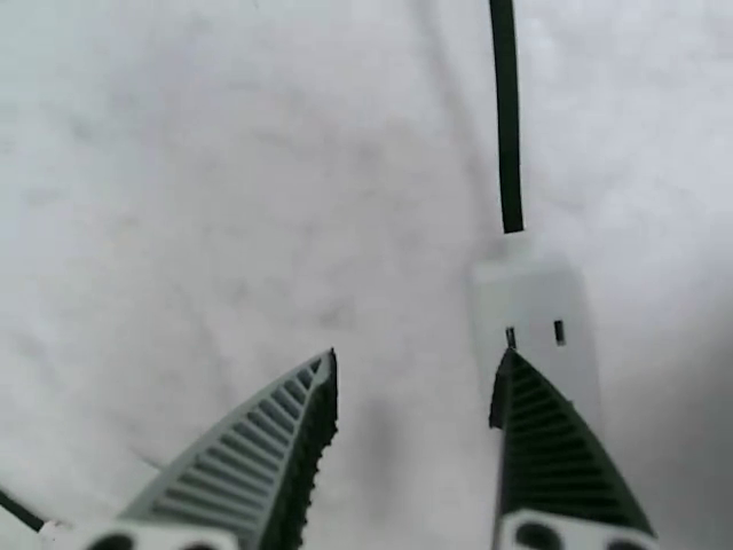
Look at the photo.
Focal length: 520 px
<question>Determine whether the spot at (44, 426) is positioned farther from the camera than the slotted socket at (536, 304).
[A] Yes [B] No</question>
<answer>A</answer>
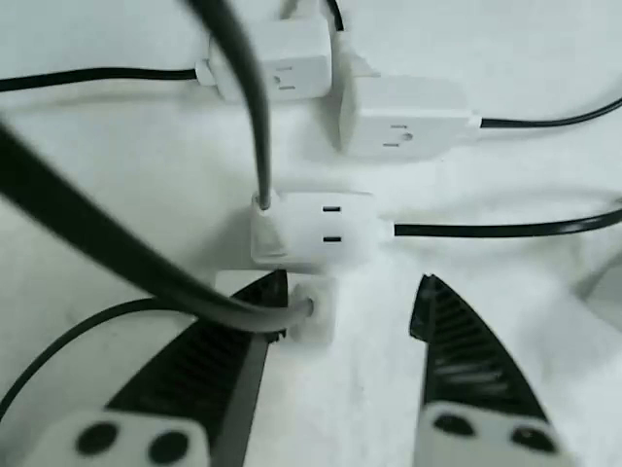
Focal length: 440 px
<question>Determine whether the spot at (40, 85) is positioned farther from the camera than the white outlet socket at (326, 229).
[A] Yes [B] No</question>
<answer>A</answer>
